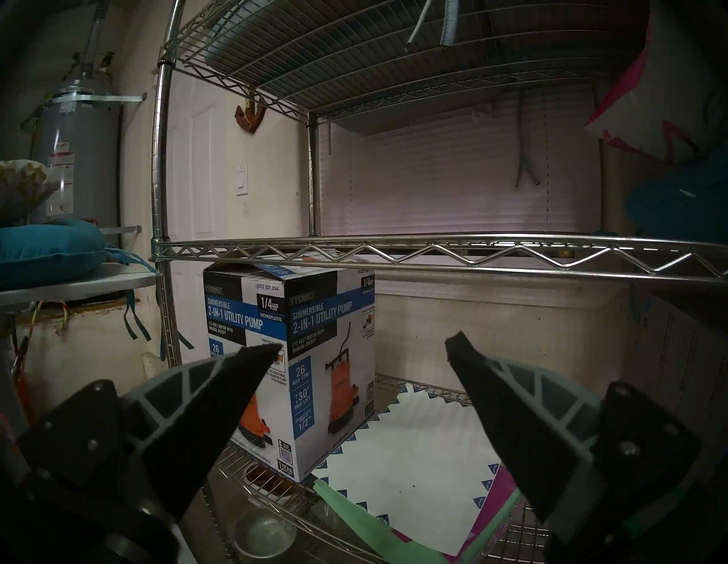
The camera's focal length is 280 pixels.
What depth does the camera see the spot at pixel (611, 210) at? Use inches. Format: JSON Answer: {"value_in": 21.5}
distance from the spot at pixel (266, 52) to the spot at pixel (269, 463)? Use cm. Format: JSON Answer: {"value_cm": 73.4}
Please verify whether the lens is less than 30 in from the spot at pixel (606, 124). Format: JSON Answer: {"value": true}
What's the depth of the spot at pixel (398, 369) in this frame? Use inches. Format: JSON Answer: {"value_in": 31.8}
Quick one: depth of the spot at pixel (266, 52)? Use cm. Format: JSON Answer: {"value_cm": 45.8}
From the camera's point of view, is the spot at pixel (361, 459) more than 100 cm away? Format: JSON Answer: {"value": false}
